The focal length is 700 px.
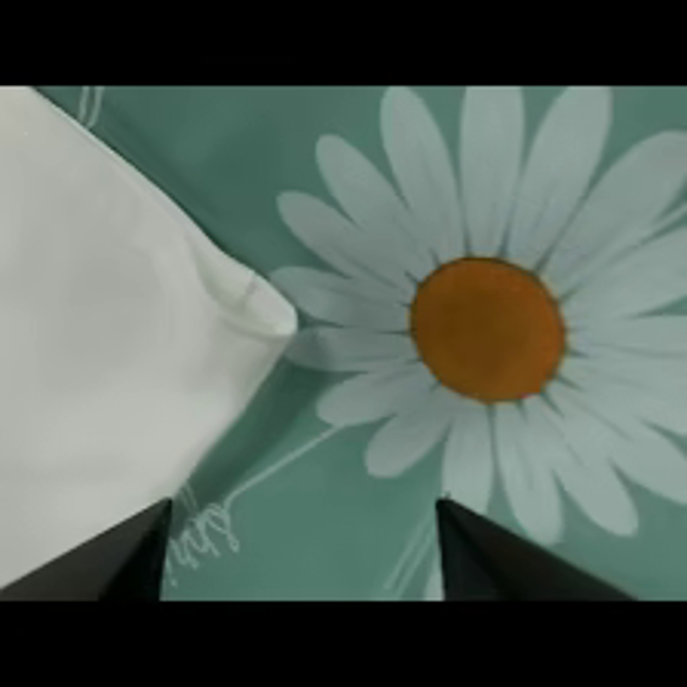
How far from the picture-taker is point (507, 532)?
17.0cm

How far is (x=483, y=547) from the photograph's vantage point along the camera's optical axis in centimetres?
16.1

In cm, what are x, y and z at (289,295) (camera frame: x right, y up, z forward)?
(-0.3, 2.6, 21.4)

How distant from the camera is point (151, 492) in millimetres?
275

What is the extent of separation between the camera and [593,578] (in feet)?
0.471

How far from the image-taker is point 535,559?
0.151 meters

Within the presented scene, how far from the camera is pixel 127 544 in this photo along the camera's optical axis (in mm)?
160

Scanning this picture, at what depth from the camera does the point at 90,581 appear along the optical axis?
140 millimetres

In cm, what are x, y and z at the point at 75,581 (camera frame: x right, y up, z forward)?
(-4.4, -3.9, 13.9)

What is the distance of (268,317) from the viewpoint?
0.216m

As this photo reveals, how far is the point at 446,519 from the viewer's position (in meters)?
0.186
